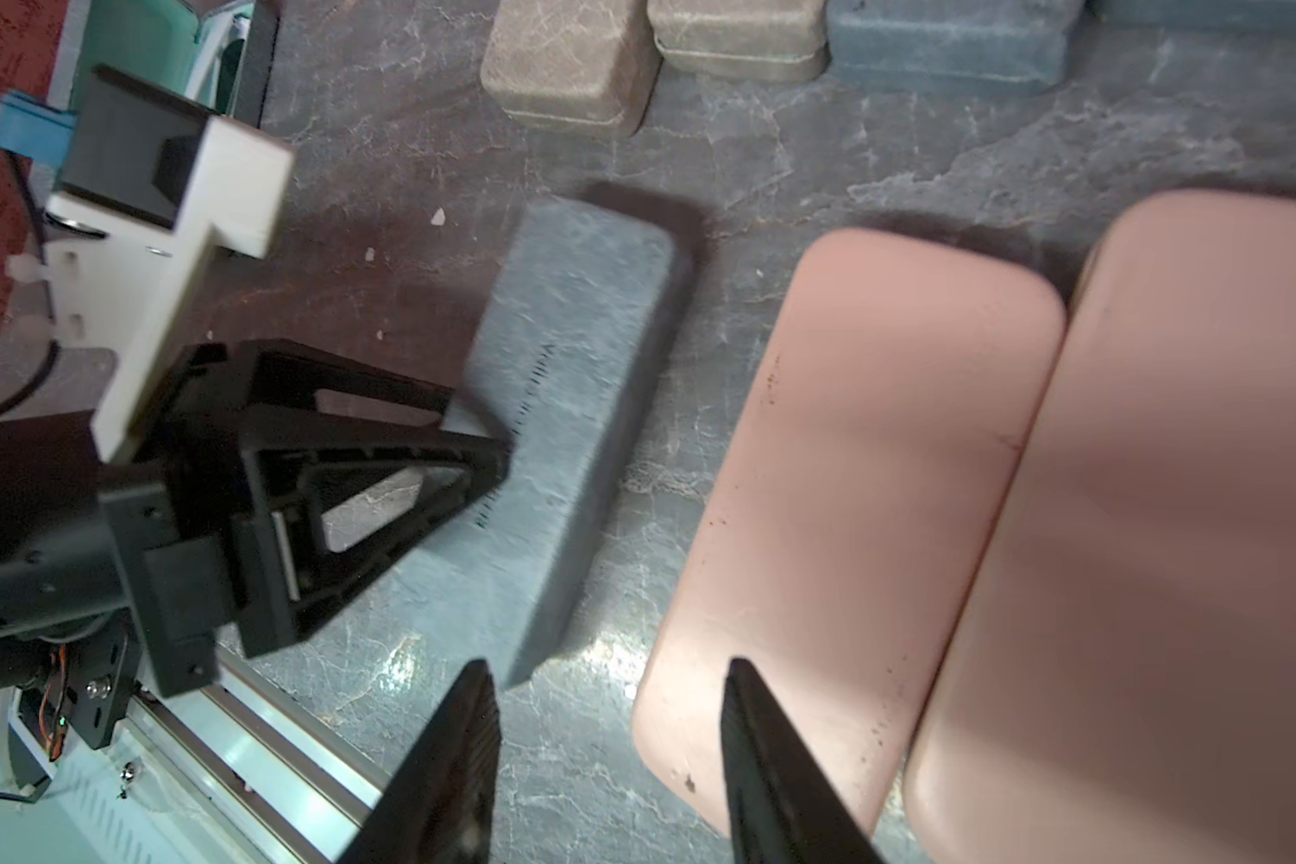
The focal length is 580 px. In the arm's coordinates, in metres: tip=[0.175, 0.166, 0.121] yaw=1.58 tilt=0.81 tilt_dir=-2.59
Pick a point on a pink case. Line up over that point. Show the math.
Pink case: at (844, 488)
Where the gripper would land: (743, 616)
Gap right in the image ≈ 0.029 m
Gap up in the image ≈ 0.034 m
Image right, in the arm's axes = (cos(yaw), sin(yaw)) = (cos(1.58), sin(1.58)) = (-0.009, 1.000)
Image up, in the arm's axes = (-sin(yaw), cos(yaw)) = (-1.000, -0.009)
Move = gap right × image right + gap up × image up = 0.029 × (-0.009, 1.000) + 0.034 × (-1.000, -0.009) = (-0.034, 0.029) m
Goal = tip + move = (0.175, 0.166) + (-0.034, 0.029) = (0.141, 0.195) m
Distance to move = √((-0.034)² + 0.029²) = 0.045 m
Already lined up (within 0.02 m)? 0.045 ≥ 0.02, so no
